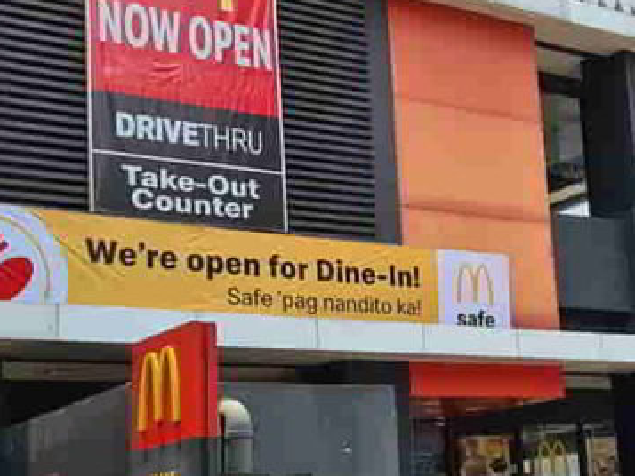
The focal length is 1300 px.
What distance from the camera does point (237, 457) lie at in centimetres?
691

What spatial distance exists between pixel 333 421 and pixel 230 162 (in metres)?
5.24

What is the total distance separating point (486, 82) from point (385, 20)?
1439 mm

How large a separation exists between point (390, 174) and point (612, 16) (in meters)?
3.98

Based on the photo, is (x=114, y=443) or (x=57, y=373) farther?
(x=57, y=373)

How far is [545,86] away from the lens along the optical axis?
17.0 meters

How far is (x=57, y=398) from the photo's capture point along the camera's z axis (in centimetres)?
1396

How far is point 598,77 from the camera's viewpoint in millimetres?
16339

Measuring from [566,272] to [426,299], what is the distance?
2.38m

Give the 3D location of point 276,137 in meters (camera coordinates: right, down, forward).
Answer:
(-0.39, -1.00, 13.20)

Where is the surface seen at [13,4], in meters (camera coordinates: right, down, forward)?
(-2.67, -2.09, 12.16)

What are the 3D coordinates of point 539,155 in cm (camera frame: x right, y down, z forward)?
(258, -97, 1499)

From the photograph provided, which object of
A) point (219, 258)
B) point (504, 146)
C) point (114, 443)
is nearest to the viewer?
point (114, 443)

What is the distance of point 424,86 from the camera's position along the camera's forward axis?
14.4 meters

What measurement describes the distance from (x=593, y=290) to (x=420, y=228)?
2723 millimetres

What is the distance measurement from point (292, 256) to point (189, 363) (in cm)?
625

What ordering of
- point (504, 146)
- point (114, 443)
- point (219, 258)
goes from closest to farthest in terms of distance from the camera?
point (114, 443) → point (219, 258) → point (504, 146)

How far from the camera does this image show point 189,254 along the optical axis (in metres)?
12.2

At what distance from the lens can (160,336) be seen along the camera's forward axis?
22.5 feet

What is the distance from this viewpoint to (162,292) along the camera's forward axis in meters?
12.0

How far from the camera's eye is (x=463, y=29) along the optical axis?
14.9m

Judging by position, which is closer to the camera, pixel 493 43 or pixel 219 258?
pixel 219 258
